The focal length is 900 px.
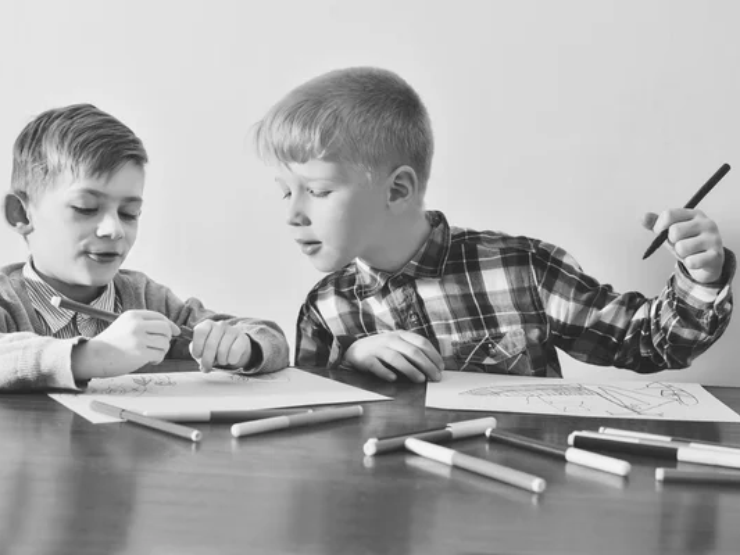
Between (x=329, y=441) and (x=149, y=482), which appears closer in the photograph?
(x=149, y=482)

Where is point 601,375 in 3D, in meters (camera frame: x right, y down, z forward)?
(0.32, 0.14, 1.25)

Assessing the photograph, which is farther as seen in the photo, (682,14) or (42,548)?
(682,14)

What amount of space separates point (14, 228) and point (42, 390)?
0.34 m

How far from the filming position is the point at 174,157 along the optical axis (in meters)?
1.29

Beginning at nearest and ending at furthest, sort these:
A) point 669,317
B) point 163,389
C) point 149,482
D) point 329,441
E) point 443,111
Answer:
point 149,482, point 329,441, point 163,389, point 669,317, point 443,111

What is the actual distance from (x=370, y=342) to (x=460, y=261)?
0.83 ft

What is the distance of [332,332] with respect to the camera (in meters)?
1.15

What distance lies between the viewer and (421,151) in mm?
1085

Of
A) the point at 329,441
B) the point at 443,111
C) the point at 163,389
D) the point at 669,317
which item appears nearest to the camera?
the point at 329,441

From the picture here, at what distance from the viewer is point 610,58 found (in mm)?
1169

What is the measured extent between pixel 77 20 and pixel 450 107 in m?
0.55

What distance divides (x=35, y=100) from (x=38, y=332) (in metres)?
0.48

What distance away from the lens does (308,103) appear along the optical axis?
1.04 metres

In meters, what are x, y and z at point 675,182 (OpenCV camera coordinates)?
(0.39, -0.12, 1.17)

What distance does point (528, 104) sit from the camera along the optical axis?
3.91 ft

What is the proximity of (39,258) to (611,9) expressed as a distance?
30.4 inches

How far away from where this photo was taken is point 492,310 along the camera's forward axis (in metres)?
1.12

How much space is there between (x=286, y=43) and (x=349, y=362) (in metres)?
0.52

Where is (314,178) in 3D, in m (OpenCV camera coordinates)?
(-0.06, -0.11, 0.99)

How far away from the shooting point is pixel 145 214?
1.30 metres

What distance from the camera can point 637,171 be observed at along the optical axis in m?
1.18

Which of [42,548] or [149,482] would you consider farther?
[149,482]
